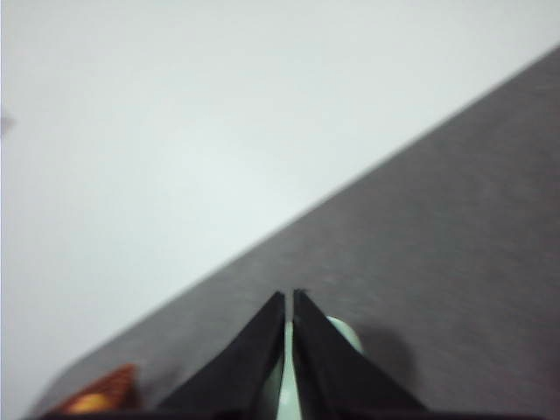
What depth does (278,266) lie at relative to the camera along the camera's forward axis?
642mm

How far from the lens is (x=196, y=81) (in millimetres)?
679

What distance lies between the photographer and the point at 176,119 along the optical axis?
0.71 meters

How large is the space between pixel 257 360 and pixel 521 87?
2.171ft

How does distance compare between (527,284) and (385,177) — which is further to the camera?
(385,177)

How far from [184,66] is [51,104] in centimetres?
26.1

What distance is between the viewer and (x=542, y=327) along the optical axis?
0.27 metres

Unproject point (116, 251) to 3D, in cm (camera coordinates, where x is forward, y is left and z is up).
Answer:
(83.2, 35.8, -8.9)

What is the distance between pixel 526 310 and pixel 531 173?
0.18 metres

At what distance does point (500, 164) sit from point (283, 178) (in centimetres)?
38.1

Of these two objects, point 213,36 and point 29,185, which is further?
point 29,185

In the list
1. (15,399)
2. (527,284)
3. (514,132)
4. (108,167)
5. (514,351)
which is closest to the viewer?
(514,351)

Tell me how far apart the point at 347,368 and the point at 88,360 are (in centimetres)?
100.9

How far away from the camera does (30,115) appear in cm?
72.8

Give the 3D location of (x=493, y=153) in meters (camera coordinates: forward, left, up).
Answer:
(0.494, -0.255, 0.069)

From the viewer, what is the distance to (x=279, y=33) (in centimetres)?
64.0

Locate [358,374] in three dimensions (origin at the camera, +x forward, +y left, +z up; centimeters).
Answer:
(7.8, -1.4, -3.2)

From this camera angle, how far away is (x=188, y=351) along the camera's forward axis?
602 millimetres

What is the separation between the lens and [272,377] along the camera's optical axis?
0.298 ft

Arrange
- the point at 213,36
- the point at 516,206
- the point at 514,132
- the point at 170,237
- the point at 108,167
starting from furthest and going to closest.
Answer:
1. the point at 170,237
2. the point at 108,167
3. the point at 213,36
4. the point at 514,132
5. the point at 516,206

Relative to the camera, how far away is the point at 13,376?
3.369ft

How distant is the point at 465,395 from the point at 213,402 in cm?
25.3

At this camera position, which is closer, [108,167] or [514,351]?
[514,351]
